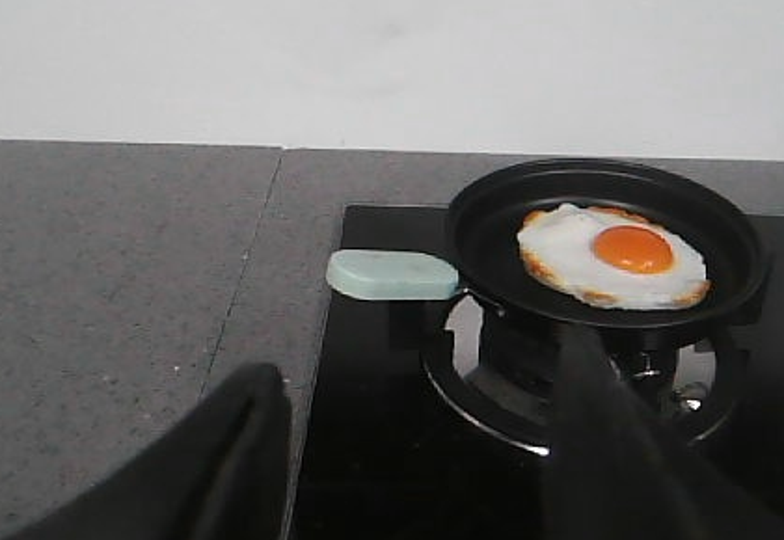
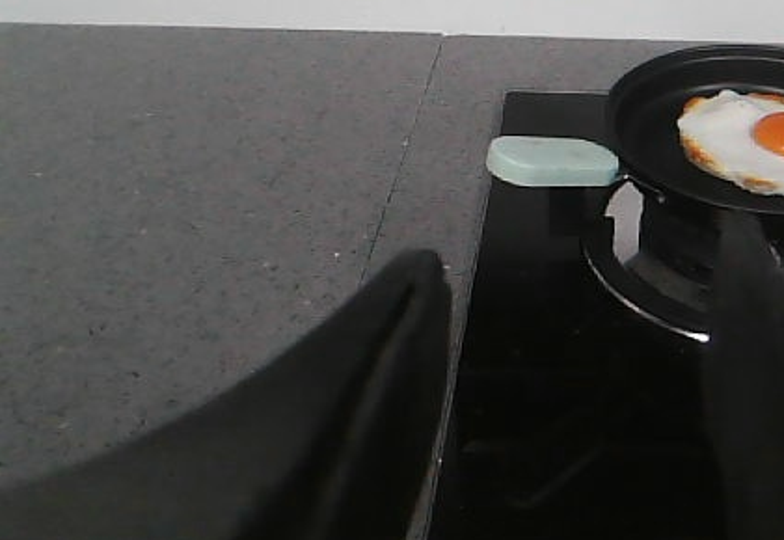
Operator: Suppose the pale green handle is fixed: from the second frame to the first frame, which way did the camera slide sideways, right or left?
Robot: right
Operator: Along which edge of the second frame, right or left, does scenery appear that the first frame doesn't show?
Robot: left
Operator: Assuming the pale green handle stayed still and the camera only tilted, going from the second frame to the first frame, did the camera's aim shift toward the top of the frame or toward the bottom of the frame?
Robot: toward the top of the frame
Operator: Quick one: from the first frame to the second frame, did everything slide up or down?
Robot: up
